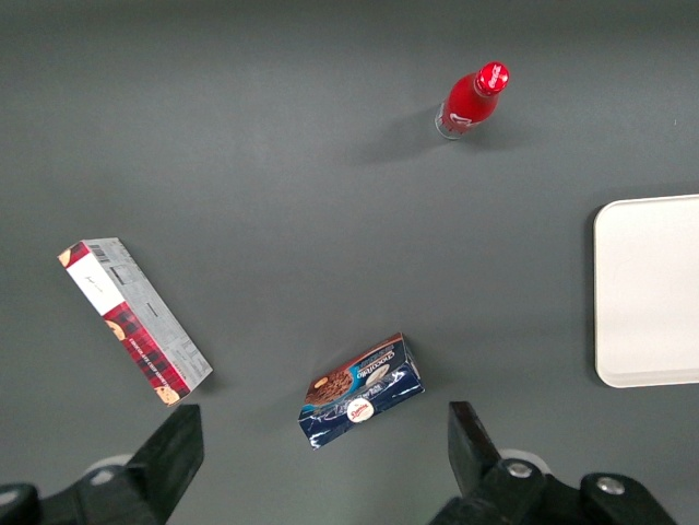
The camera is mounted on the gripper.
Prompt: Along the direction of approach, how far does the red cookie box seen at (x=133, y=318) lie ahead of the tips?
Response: 14.0in.

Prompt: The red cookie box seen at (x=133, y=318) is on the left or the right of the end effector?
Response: Left.

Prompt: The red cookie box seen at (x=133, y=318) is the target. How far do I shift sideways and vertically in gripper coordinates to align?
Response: 10.2in left / 2.8in down.

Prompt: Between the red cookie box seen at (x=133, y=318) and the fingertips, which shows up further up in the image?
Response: The red cookie box seen at (x=133, y=318).

